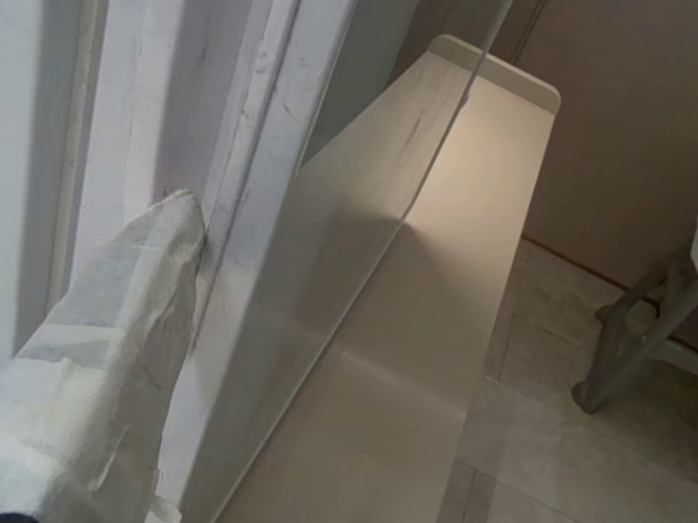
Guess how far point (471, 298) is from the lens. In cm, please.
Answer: Approximately 51.3 cm
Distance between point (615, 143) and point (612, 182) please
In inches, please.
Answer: Approximately 4.5 in
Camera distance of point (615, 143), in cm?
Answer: Approximately 190.0 cm
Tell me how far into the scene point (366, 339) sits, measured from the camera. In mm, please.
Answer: Approximately 435 mm
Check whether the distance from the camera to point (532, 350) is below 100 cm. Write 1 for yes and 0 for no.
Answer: 0
